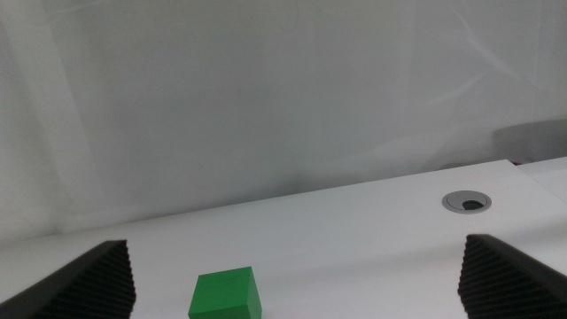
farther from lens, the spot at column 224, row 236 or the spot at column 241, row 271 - the spot at column 224, row 236
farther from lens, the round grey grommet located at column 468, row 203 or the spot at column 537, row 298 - the round grey grommet located at column 468, row 203
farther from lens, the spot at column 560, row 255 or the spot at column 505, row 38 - the spot at column 505, row 38
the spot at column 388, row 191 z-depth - 56.0 centimeters
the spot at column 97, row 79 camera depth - 53.7 centimeters
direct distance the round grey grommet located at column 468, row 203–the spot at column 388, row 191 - 10.3 centimeters
